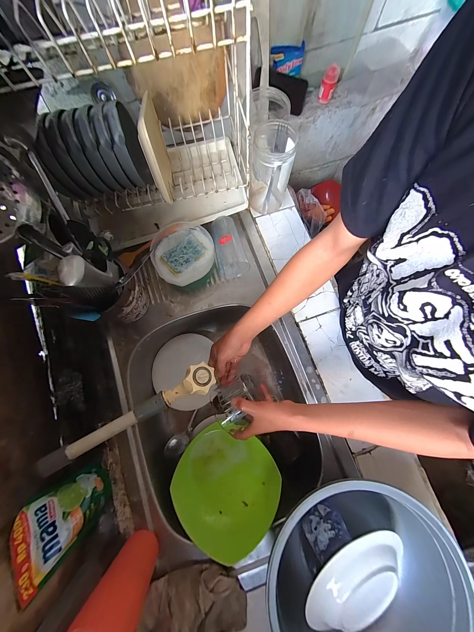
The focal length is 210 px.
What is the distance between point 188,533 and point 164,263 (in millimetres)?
563

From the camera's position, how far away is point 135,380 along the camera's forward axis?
0.559 m

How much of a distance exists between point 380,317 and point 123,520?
0.602m

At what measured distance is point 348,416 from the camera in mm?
345

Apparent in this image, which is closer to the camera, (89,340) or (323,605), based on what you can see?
(323,605)

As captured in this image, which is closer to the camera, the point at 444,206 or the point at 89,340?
the point at 444,206

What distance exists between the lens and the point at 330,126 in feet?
2.344

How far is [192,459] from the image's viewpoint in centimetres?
48.7

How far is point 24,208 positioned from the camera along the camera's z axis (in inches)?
12.71

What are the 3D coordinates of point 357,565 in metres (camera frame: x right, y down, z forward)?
(0.187, 0.390, 0.332)

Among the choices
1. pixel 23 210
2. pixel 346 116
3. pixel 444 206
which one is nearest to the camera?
pixel 444 206

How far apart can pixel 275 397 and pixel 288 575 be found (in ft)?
1.036

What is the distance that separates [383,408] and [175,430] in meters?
0.480

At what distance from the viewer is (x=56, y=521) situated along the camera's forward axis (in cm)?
34.7

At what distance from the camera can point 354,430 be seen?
1.089 feet

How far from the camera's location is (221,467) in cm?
48.8

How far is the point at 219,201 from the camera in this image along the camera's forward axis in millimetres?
540

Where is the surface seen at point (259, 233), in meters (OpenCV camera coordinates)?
(0.060, -0.216, 0.558)

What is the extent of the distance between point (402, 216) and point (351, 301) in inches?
9.13

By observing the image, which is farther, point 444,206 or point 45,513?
point 45,513

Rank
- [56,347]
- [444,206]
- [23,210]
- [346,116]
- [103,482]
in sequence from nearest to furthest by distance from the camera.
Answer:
[444,206]
[23,210]
[103,482]
[56,347]
[346,116]

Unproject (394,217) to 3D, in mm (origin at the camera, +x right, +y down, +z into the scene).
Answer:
(162, -102, 219)

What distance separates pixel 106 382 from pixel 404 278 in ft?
1.873
